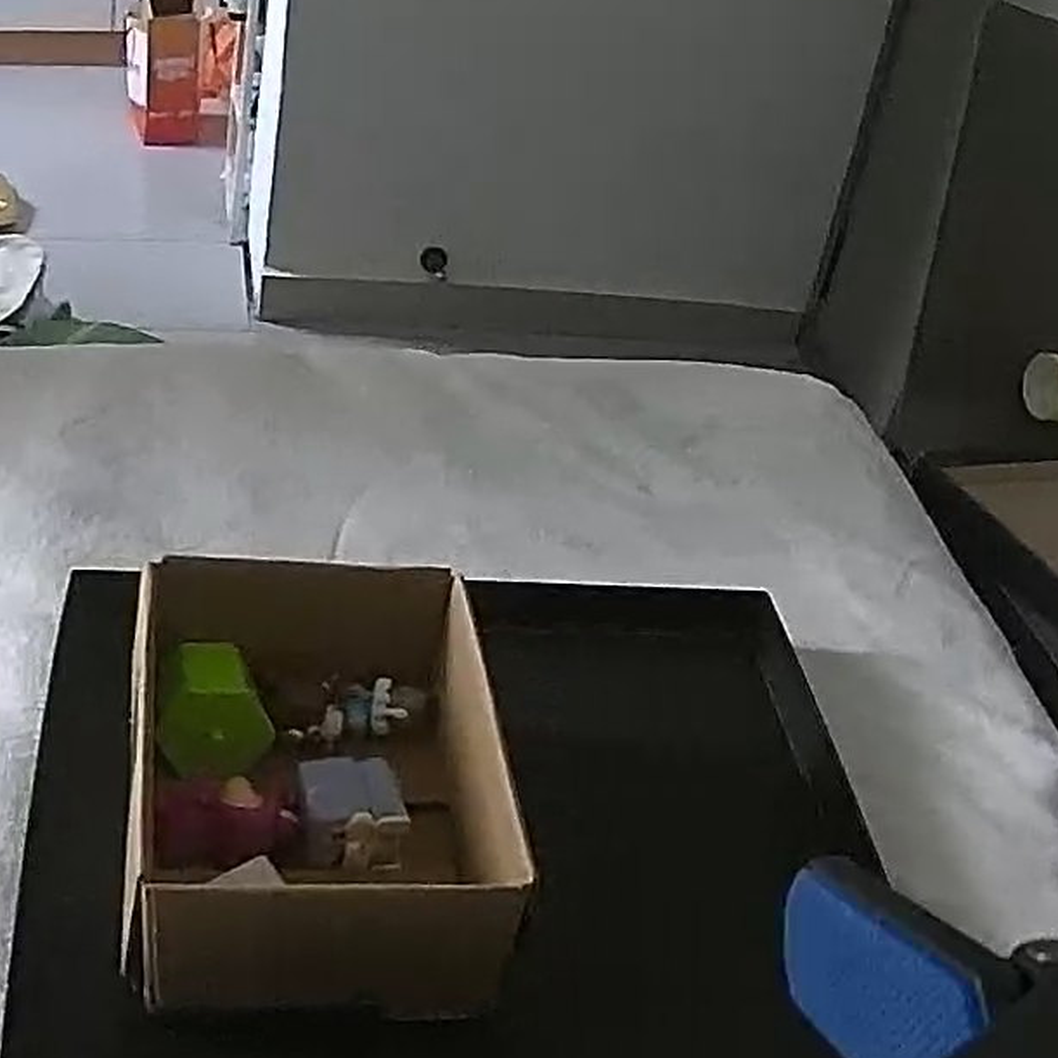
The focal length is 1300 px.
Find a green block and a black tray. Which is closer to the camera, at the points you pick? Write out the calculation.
Green block: pixel (215, 707), depth ≈ 59.6 cm
Black tray: pixel (648, 776), depth ≈ 66.8 cm
Compare the depths: 59.6 < 66.8
Closer to the camera: green block
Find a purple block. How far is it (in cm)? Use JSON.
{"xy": [348, 793], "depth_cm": 57.5}
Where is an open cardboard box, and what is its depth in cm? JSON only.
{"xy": [328, 941], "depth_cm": 48.1}
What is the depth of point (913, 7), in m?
1.693
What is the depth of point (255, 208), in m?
1.986
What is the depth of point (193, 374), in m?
0.940
